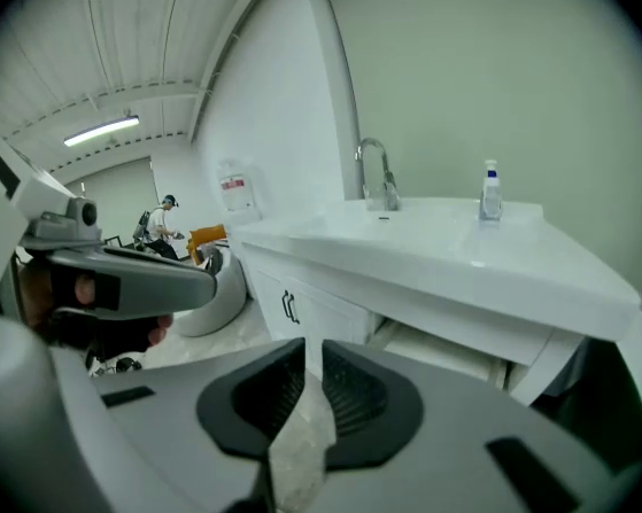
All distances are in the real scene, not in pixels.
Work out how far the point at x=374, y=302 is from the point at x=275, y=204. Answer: distance from the point at x=374, y=302 to the point at x=275, y=204 is roughly 120.2 centimeters
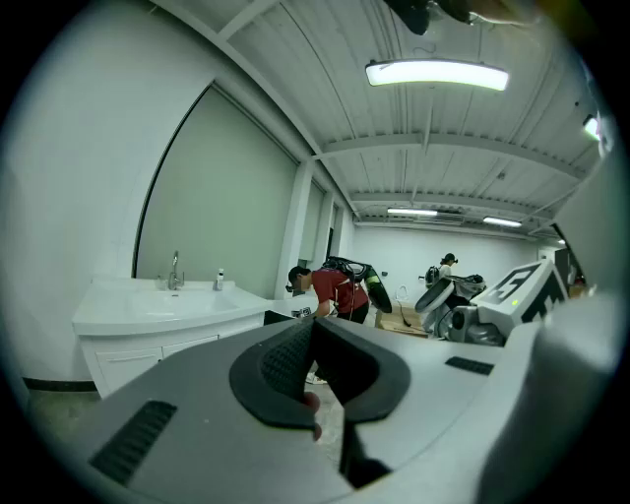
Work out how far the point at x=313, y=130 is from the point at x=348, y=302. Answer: distance from the point at x=313, y=130 to the point at x=348, y=302 is roughly 215.8 centimeters
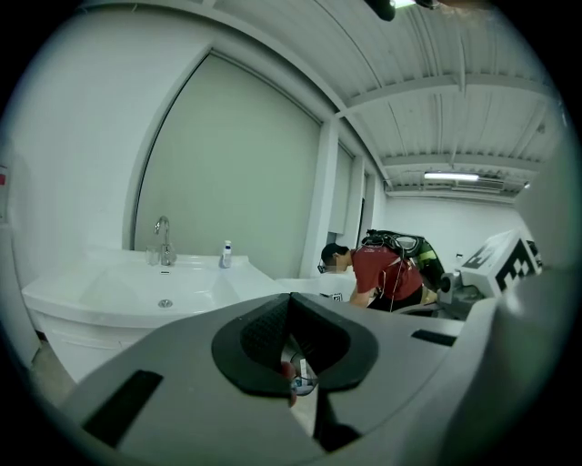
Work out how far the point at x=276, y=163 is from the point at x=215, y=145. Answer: distance from the point at x=276, y=163 to the point at x=215, y=145 is roughly 55.7 centimeters
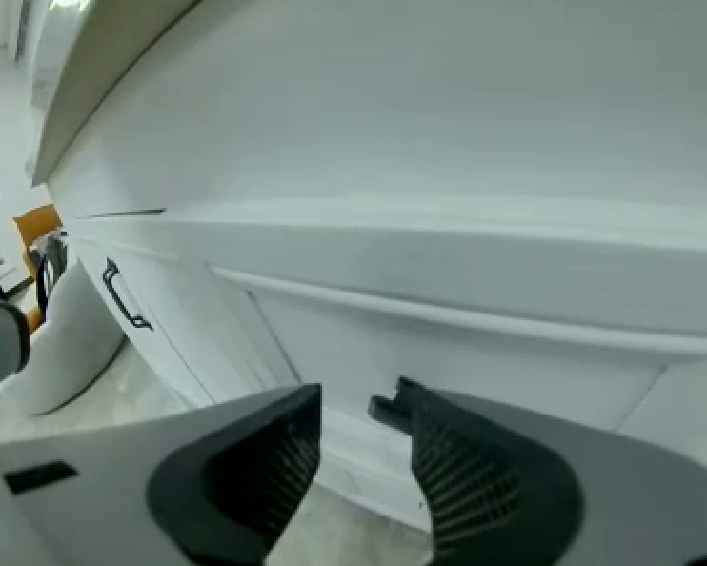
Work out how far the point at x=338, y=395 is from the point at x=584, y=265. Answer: distance from the point at x=338, y=395 to the point at x=584, y=265 is roughly 15.5 centimeters
